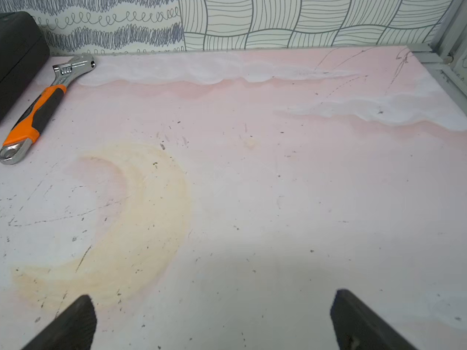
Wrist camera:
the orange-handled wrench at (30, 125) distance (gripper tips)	27.7 cm
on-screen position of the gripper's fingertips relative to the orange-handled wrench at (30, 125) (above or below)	below
